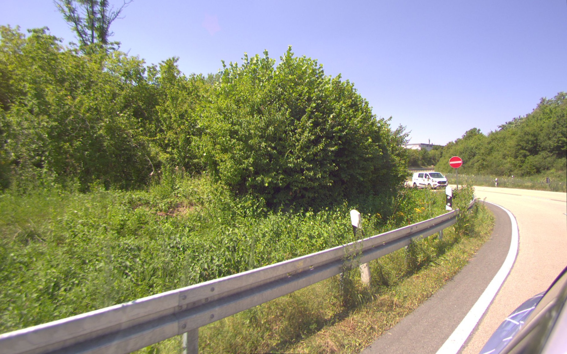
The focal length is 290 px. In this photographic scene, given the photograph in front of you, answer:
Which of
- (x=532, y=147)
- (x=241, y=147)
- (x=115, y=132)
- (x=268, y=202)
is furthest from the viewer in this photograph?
(x=532, y=147)

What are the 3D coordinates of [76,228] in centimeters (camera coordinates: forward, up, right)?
(494, -89, -343)

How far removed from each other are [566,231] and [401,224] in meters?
4.11

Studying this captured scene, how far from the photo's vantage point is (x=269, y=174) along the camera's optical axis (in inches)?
286

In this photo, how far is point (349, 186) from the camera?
10.8m

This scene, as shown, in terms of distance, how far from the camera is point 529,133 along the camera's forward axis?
2271 inches

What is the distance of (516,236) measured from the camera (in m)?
7.35

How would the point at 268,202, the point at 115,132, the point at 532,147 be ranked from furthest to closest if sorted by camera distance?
the point at 532,147, the point at 115,132, the point at 268,202

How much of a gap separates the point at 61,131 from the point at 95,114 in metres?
1.30

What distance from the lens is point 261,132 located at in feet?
24.9

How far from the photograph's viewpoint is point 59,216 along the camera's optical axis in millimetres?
5472

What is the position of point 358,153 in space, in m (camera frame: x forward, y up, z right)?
(9.52, 0.64, 2.55)

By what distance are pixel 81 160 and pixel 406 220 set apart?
424 inches

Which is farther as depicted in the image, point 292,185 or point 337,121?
point 337,121

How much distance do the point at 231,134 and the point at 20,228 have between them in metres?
4.95

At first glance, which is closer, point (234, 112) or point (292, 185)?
point (234, 112)

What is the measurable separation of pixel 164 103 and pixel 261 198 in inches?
244

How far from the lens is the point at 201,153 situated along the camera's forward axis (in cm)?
831

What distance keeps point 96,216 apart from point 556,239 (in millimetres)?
9948

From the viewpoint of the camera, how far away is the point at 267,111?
7.49m

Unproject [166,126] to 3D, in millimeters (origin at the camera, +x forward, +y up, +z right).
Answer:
(11478, 1775, -4434)

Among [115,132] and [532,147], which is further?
[532,147]

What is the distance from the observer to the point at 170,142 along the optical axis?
38.0 ft
